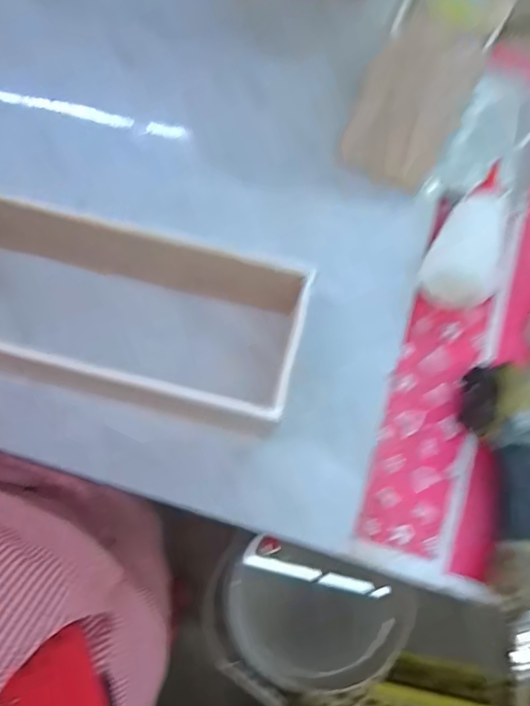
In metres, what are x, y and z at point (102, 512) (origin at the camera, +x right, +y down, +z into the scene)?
(-0.175, 0.174, 0.516)

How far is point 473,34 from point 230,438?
388 mm

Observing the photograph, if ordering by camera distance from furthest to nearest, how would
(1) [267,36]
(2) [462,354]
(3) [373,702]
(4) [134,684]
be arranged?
1. (3) [373,702]
2. (1) [267,36]
3. (2) [462,354]
4. (4) [134,684]

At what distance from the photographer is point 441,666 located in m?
0.980

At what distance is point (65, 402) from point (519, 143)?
51.9 cm

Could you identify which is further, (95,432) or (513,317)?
(513,317)

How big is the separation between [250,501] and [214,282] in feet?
0.625

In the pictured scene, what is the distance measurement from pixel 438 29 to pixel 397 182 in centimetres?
12.2

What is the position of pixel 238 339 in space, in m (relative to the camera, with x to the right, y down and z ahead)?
(-0.029, -0.005, 0.486)

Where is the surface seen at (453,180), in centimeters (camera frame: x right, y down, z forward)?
(17.8, -15.9, 57.2)

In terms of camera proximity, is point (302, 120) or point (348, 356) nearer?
point (348, 356)

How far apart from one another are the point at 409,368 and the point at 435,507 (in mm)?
129

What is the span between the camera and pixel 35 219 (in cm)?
43.3

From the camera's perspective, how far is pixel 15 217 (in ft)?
1.435

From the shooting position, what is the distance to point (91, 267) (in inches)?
18.75

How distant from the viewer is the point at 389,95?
0.526 meters

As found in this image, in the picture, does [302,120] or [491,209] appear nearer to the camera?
[491,209]

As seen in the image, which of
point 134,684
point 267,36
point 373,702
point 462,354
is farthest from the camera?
point 373,702

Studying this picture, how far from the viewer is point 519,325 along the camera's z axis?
1.773ft

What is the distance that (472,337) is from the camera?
524 millimetres

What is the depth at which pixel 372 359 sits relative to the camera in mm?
504

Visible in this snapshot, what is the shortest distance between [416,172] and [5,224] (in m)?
0.390

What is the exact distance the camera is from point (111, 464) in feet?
1.437
